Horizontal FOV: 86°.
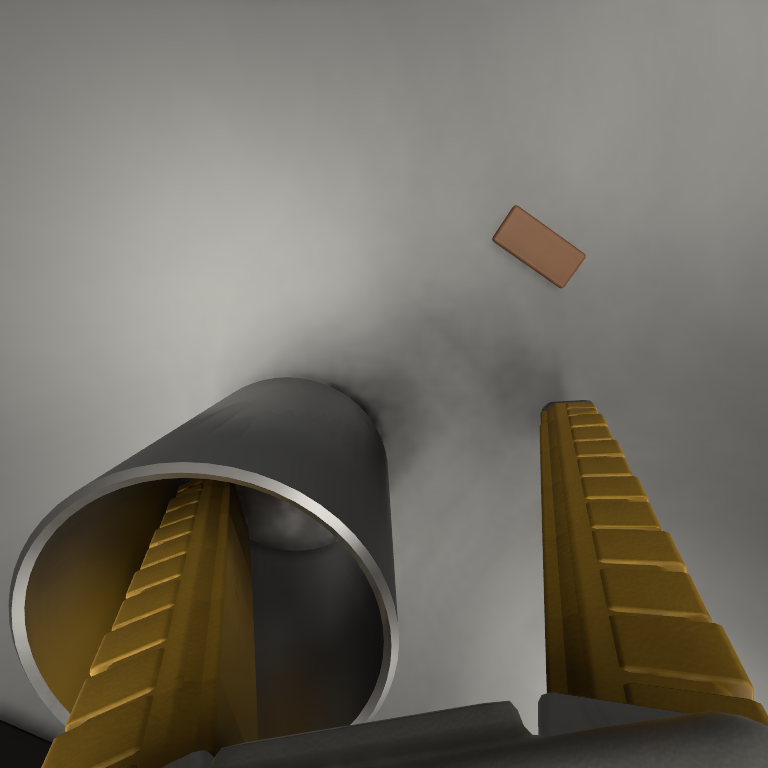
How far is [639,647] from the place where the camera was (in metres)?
0.056

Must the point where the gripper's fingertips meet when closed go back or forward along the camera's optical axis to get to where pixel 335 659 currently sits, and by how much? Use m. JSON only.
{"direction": "back", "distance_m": 0.039}

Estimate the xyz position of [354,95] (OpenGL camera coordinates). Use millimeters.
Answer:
(-11, 108, -153)

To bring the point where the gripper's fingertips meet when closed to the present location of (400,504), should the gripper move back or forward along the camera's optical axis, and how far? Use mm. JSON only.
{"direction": "forward", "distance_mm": 27}

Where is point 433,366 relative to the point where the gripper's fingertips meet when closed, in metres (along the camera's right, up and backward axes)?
(0.019, 0.041, -0.012)

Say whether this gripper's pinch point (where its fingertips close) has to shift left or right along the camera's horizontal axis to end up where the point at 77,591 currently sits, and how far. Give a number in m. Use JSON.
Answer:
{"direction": "left", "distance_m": 0.085}

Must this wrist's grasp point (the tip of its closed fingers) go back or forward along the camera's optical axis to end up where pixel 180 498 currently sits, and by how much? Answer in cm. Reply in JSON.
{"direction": "back", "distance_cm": 2.5}

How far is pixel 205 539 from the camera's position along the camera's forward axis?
11.1 centimetres

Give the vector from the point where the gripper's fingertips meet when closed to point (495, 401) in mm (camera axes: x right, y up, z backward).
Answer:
(47, 26, -15)

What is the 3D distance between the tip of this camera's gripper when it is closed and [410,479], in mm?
28

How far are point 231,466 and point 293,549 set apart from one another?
4.80 inches

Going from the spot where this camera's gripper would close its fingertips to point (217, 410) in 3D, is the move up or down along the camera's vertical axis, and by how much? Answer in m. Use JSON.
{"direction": "up", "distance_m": 0.026}

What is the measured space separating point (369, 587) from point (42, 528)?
0.303 ft

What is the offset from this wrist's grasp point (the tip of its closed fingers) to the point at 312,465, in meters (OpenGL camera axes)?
(-0.020, 0.014, 0.065)

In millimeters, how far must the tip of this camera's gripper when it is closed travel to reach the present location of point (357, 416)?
25

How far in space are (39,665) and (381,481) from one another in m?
0.097

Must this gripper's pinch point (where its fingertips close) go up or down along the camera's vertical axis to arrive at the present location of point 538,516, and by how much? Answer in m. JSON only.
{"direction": "down", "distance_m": 0.029}

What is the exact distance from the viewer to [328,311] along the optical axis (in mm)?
171

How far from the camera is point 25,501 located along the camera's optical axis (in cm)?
19.2

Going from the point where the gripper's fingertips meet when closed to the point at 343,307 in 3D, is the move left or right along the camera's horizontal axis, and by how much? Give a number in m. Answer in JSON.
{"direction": "left", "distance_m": 0.019}
